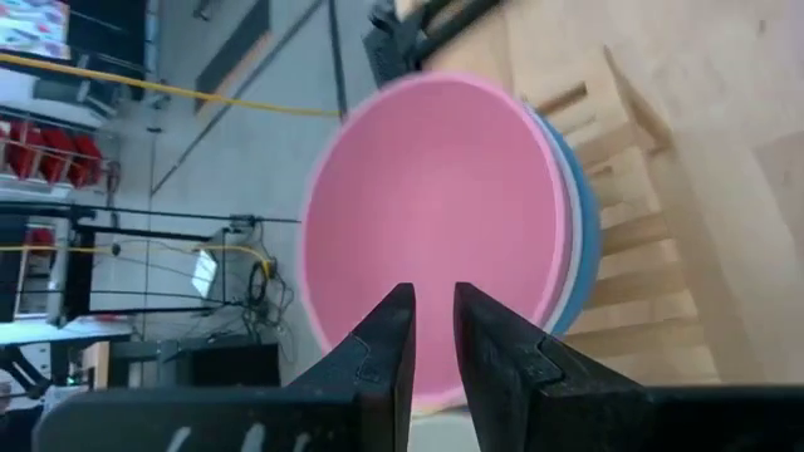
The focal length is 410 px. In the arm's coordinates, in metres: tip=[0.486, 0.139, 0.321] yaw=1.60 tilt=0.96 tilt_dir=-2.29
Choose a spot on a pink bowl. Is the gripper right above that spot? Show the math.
Pink bowl: pixel (432, 215)
Spot straight below the gripper: (579, 310)
Gap right in the picture ~ -0.083 m
Gap up in the picture ~ 0.058 m
Picture right, in the arm's axes = (cos(yaw), sin(yaw)) = (cos(1.60), sin(1.60)) = (-0.029, 1.000)
Picture up, in the arm's axes = (-sin(yaw), cos(yaw)) = (-1.000, -0.029)
Move = gap right * picture right + gap up * picture up = -0.083 * (-0.029, 1.000) + 0.058 * (-1.000, -0.029) = (-0.056, -0.085) m
New position = tip + move = (0.486, 0.139) + (-0.056, -0.085) = (0.430, 0.054) m
Length of the move = sqrt((-0.056)**2 + (-0.085)**2) = 0.102 m
Lined up (within 0.02 m)? 0.102 >= 0.02, so no
